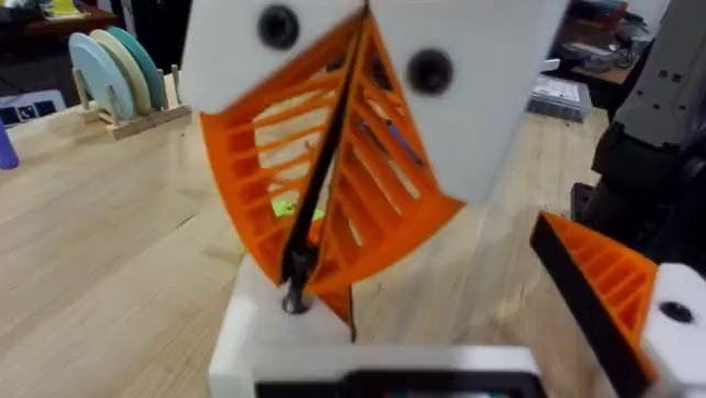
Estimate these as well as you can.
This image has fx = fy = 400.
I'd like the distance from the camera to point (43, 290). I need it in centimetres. about 32.9 cm
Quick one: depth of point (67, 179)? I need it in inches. about 17.8 in
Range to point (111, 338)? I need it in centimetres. about 30.1 cm
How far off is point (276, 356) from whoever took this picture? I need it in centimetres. about 10.5 cm
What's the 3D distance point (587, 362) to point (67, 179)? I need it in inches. about 21.8 in
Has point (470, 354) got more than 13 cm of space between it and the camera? no
